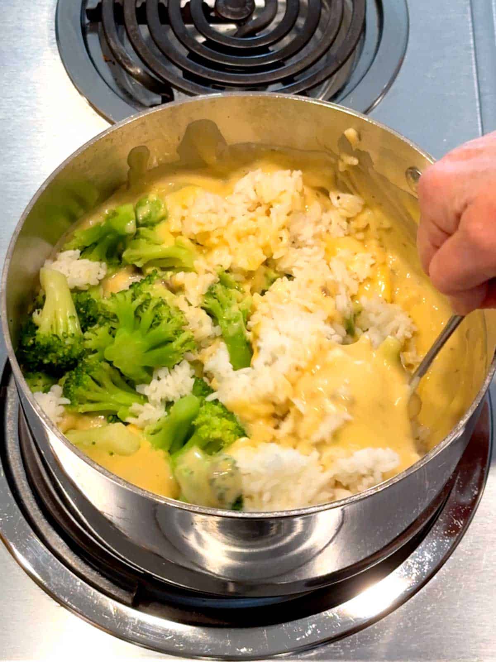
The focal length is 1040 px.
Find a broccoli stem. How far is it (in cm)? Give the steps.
Position in the image: (231, 320)
Endpoints: (220, 276), (244, 367)
Apparent size = √((244 - 220)² + (367 - 276)²) = 94 px
Actual size ≈ 4.5 cm
Depth = focal length × actual size / apparent size = 1040 × 4.5 / 94 = 49.8 cm
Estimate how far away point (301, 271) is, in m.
0.52
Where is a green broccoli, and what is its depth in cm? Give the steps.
Position in the image: (52, 329)
Endpoints: (47, 372), (59, 271)
Apparent size = √((59 - 47)² + (372 - 271)²) = 102 px
Actual size ≈ 4.7 cm
Depth = focal length × actual size / apparent size = 1040 × 4.7 / 102 = 47.9 cm
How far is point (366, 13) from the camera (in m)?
0.56
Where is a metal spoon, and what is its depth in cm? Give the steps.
Position in the image: (435, 349)
Endpoints: (410, 387), (459, 315)
Apparent size = √((459 - 410)² + (387 - 315)²) = 87 px
Actual size ≈ 4.0 cm
Depth = focal length × actual size / apparent size = 1040 × 4.0 / 87 = 47.8 cm
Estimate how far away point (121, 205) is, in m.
0.54
